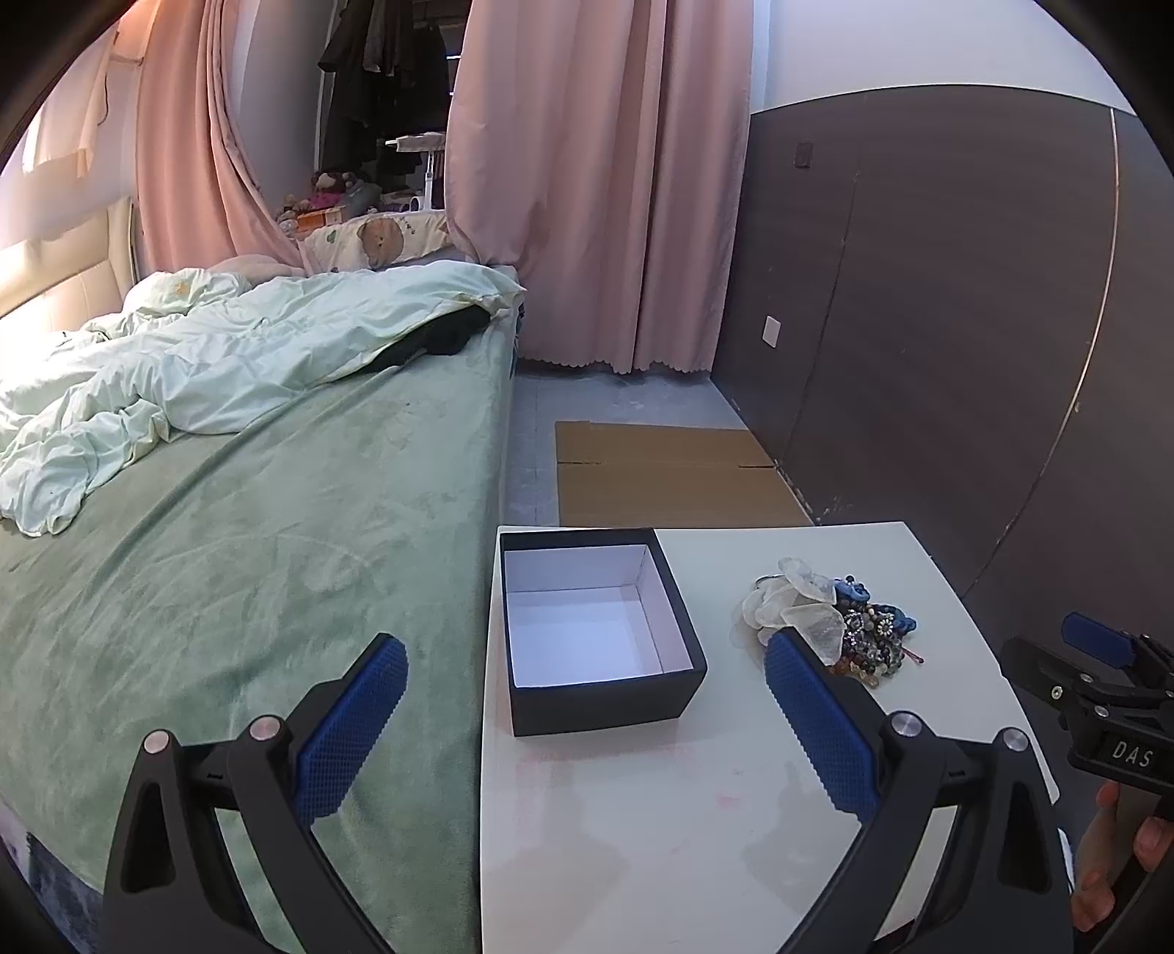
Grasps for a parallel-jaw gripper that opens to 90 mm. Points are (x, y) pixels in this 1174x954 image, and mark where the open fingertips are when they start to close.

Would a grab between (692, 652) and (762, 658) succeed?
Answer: No

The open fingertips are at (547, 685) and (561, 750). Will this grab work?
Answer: No

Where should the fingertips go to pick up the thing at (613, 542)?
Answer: [[641, 655], [715, 660]]

